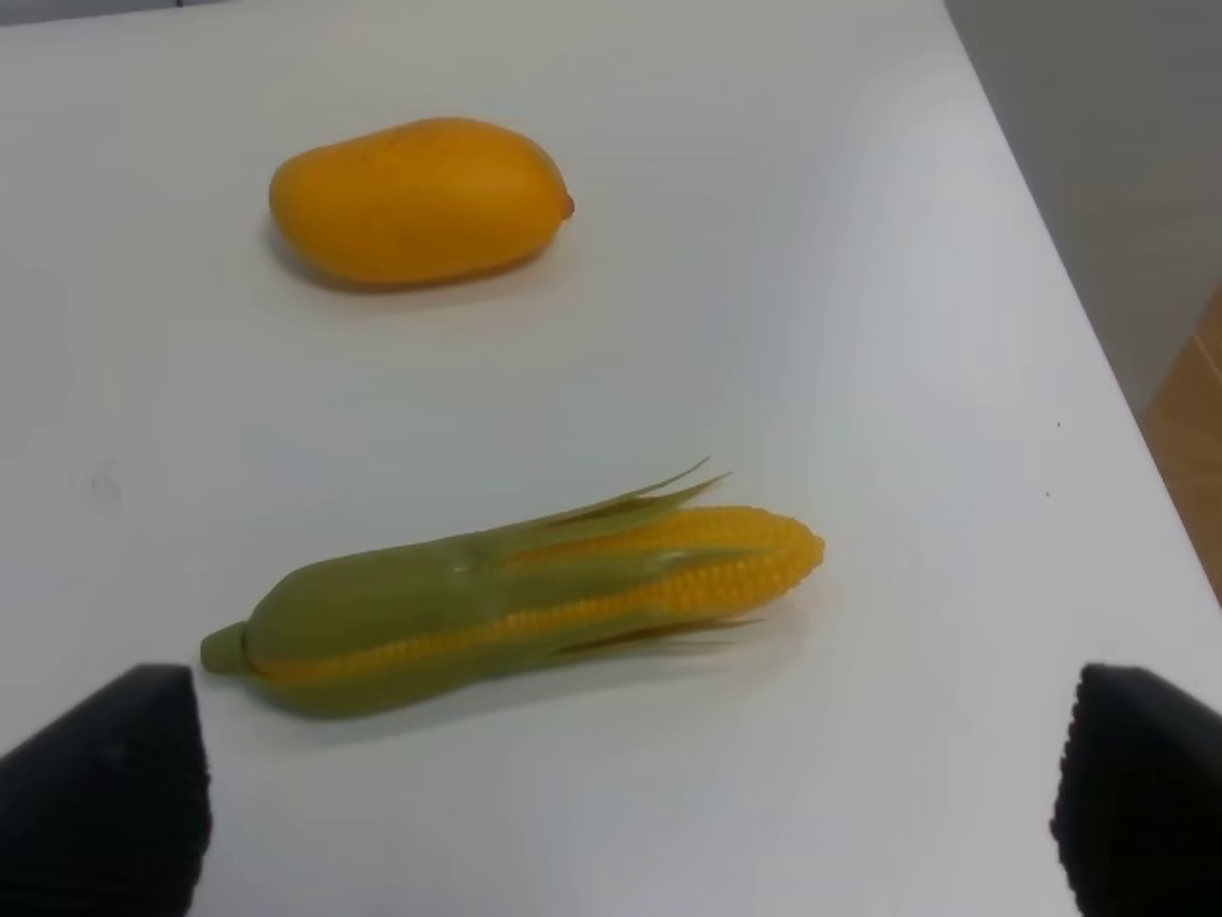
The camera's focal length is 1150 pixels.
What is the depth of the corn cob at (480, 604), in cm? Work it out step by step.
Real span: about 20.1 cm
Edges: (207, 671), (805, 526)
Span in the image = sqrt((805 - 207)^2 + (671 - 526)^2) = 615 px
Depth = focal length * real span / span in the image = 1150 * 20.1 / 615 = 37.6 cm
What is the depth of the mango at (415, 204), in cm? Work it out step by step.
Real span: about 11.7 cm
Edges: (278, 230), (561, 178)
Span in the image = sqrt((561 - 278)^2 + (230 - 178)^2) = 288 px
Depth = focal length * real span / span in the image = 1150 * 11.7 / 288 = 46.7 cm
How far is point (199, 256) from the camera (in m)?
0.502
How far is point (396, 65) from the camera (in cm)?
57.6
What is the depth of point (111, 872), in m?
0.099
